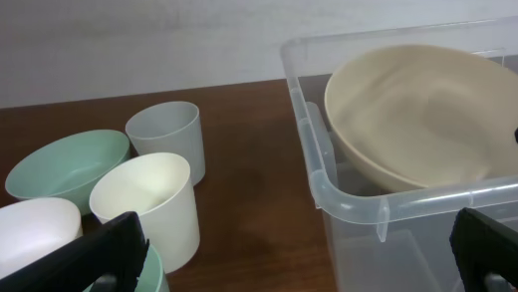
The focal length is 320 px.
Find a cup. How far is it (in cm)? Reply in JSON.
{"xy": [164, 123], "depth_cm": 37.3}
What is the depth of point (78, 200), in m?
0.321
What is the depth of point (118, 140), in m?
0.418
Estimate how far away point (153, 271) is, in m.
0.194
